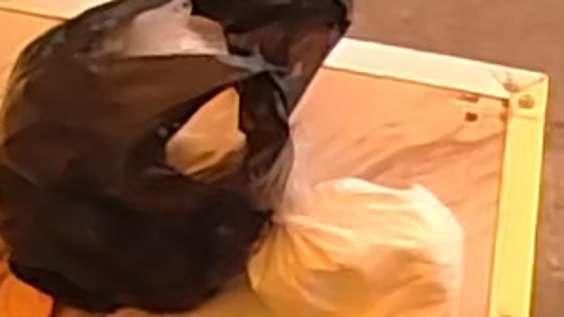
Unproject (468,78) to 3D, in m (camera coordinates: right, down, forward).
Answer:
(0.124, -0.053, 0.776)

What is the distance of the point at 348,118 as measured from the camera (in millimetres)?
753

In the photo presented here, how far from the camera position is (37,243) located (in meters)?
0.63

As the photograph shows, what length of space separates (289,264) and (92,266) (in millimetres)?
110

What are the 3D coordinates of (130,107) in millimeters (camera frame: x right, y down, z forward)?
(-71, -24, 545)

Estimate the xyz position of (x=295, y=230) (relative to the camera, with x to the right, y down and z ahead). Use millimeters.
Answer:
(7, 41, 653)

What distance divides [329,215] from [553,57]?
1059mm

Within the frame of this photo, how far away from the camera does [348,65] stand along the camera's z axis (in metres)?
0.78

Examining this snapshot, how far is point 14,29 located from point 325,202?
24.9 cm

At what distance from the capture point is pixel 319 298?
65.8 cm

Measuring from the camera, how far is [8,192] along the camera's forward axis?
2.010 feet

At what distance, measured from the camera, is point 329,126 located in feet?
2.46

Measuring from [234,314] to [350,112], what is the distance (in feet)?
0.51

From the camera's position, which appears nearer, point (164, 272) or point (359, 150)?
point (164, 272)

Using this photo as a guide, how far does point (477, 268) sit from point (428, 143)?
0.09 metres

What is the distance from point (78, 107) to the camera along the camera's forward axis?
0.56 m

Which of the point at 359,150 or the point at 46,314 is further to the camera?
the point at 359,150

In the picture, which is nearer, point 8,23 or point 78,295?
point 78,295

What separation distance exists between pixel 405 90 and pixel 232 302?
0.619ft

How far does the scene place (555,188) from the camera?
5.117ft

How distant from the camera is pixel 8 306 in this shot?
68.0 centimetres
